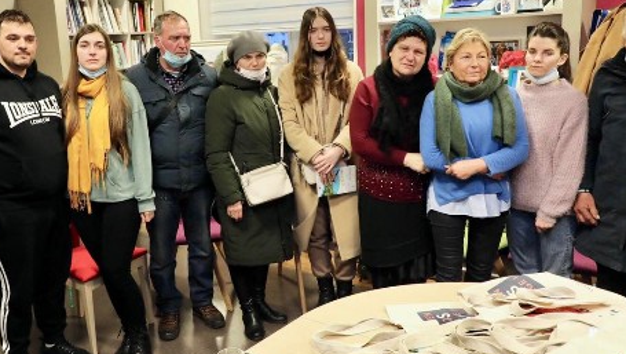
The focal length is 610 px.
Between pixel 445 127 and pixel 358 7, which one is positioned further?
pixel 358 7

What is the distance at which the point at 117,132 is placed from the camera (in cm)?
248

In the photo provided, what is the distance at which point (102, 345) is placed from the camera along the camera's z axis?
2.94 meters

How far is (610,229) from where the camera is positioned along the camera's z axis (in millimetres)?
2224

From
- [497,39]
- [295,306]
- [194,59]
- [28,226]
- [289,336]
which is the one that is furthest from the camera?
[497,39]

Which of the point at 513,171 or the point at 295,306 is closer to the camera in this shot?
the point at 513,171

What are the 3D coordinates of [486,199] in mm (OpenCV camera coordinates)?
(661, 84, 2384)

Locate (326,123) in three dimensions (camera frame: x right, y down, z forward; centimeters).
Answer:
(6, -25, 281)

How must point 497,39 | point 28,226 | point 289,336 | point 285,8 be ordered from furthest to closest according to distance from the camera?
point 285,8 > point 497,39 > point 28,226 > point 289,336

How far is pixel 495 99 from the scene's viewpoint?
92.6 inches

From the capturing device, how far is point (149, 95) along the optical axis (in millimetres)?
2654

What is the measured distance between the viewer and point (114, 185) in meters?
2.50

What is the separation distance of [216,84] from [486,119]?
1.21 meters

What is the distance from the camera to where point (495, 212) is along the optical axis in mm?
2398

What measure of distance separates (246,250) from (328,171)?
0.52 m

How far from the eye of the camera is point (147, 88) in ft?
8.73

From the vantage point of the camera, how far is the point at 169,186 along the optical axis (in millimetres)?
2723

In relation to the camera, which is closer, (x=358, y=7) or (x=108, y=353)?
(x=108, y=353)

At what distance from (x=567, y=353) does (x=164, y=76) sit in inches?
83.4

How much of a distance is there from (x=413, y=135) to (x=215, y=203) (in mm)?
1014

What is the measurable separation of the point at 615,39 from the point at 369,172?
1200 mm

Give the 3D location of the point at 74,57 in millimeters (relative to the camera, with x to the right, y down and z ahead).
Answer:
(-989, -497, 2474)

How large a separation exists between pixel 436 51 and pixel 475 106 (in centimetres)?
206
